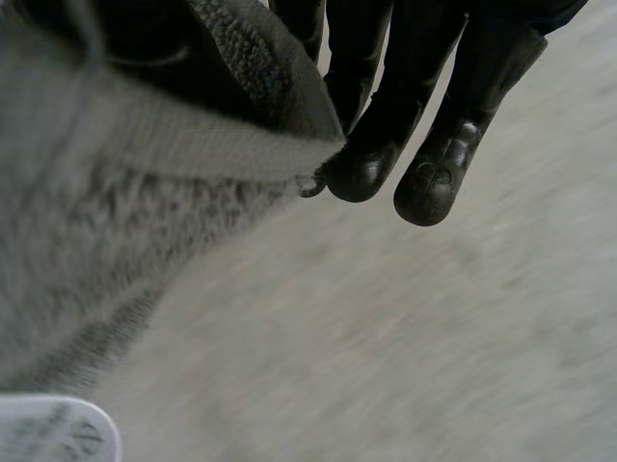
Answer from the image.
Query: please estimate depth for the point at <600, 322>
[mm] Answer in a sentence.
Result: Looking through the camera, the point at <600, 322> is about 504 mm away.
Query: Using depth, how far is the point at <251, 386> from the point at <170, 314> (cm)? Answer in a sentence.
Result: Between the point at <251, 386> and the point at <170, 314>, the distance is 15.1 cm.
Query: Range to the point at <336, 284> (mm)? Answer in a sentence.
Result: The point at <336, 284> sits 527 mm from the camera.
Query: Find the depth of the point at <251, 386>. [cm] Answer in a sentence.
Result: The point at <251, 386> has a depth from the camera of 51.5 cm.
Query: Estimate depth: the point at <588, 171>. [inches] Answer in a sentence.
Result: In camera coordinates, the point at <588, 171> has a depth of 20.9 in.
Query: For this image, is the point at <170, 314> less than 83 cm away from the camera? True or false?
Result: True
